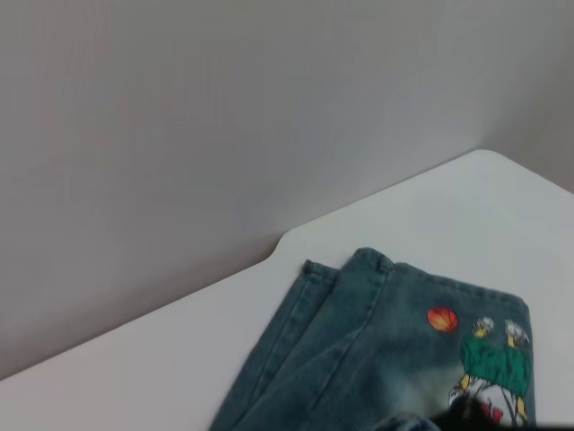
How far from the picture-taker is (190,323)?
0.474 m

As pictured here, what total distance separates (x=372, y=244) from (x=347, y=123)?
0.137 m

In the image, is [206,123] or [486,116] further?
[486,116]

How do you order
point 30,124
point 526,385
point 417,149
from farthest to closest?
point 417,149 > point 526,385 > point 30,124

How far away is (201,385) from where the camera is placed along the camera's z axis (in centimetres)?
42.8

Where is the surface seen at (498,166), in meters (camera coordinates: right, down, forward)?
(0.301, -0.071, 0.762)

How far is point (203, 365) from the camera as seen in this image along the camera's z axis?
0.442 m

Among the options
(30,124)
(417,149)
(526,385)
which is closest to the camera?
(30,124)

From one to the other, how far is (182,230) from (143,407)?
0.485 ft

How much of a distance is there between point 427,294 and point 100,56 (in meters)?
0.365

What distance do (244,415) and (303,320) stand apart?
11.5 centimetres

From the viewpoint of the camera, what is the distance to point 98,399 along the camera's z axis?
408 millimetres

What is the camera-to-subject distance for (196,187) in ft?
1.507

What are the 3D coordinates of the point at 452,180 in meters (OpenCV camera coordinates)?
(0.226, -0.050, 0.720)

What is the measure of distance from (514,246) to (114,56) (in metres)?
0.481

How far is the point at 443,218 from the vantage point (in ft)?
2.133

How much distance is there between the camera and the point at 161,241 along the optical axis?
469 mm

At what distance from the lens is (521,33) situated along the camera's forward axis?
678 mm

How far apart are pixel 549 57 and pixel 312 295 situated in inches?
20.47

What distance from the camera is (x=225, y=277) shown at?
22.09 inches

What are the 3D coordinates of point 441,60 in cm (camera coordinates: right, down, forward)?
(17.4, -17.0, 59.5)

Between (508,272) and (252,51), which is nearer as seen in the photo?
(252,51)

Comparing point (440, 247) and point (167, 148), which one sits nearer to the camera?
point (167, 148)
